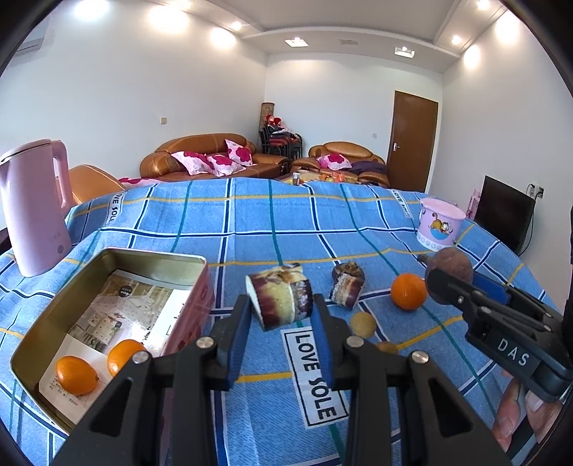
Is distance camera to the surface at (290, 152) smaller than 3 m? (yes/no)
no
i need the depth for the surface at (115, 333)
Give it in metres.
about 0.156 m
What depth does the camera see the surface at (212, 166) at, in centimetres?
about 223.9 cm
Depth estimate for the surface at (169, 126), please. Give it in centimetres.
about 218.8 cm
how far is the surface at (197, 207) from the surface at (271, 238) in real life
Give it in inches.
about 5.7 in
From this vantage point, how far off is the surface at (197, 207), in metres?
about 0.362 m
